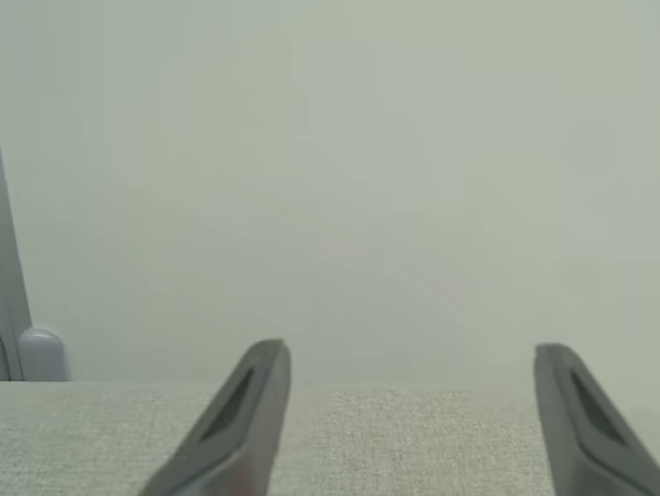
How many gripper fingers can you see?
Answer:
Two
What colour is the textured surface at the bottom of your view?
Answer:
The textured surface is light grey.
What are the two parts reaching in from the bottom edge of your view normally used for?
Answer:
Gripping and holding objects
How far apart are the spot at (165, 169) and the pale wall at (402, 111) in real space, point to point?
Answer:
about 0.225 metres
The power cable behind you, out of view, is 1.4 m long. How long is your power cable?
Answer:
1.4 m
